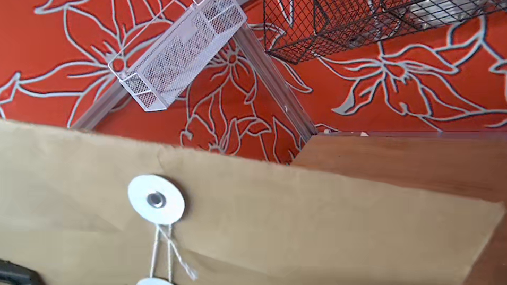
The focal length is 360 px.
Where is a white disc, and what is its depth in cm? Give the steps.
Pixel: (154, 195)
Endpoints: (131, 181), (181, 217)
Span in the image = √((181 − 131)² + (217 − 181)²) = 62 px
True span ≈ 2.4 cm
Distance from the camera = focal length × true span / span in the image = 360 × 2.4 / 62 = 13.9 cm
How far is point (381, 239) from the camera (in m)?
0.122
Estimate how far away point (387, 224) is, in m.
0.119
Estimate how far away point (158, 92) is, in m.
0.650
